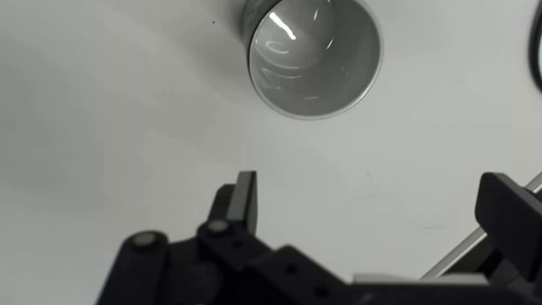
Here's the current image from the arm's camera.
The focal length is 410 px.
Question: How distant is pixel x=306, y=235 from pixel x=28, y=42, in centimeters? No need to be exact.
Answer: roughly 31cm

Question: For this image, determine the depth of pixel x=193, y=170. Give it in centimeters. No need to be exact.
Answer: roughly 39cm

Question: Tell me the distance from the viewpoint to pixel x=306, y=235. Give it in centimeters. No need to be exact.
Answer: roughly 45cm

